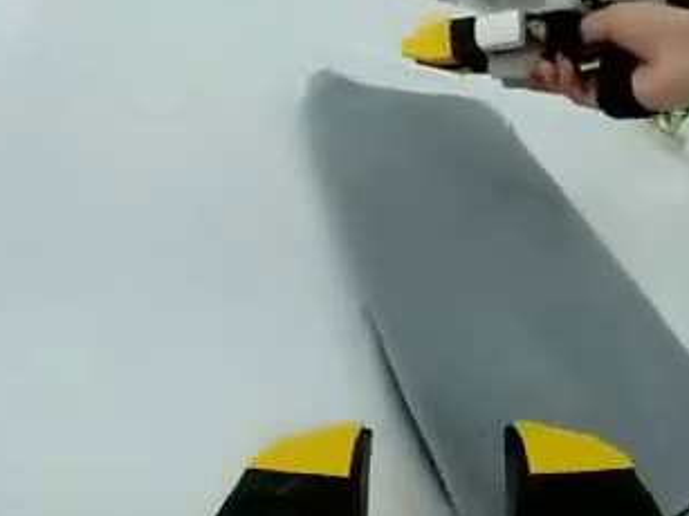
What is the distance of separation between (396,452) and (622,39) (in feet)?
0.822

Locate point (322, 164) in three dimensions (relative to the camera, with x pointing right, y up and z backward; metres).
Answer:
(-0.015, 0.058, -0.297)

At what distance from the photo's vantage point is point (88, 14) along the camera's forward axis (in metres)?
0.370

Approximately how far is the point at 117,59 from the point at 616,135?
2.130 feet

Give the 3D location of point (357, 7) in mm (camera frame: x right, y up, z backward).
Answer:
(5, 381, -664)

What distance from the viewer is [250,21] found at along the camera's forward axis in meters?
0.470

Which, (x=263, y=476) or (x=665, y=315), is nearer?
(x=263, y=476)

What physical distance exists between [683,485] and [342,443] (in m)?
0.168

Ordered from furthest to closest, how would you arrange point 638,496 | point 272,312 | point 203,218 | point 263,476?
1. point 203,218
2. point 272,312
3. point 263,476
4. point 638,496

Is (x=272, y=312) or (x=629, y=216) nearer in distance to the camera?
(x=272, y=312)

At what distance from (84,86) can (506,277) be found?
305 millimetres

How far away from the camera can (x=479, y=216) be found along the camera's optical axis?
297 millimetres

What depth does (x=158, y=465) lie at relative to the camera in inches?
5.44

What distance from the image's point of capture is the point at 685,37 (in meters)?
0.185

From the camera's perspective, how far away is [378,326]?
0.208 m

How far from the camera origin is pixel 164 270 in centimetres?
19.9

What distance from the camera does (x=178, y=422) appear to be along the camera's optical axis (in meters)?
0.152

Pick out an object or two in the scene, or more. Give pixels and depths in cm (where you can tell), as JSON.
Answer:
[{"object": "white table", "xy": [25, 227]}, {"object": "grey towel", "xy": [497, 286], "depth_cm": 24.8}]
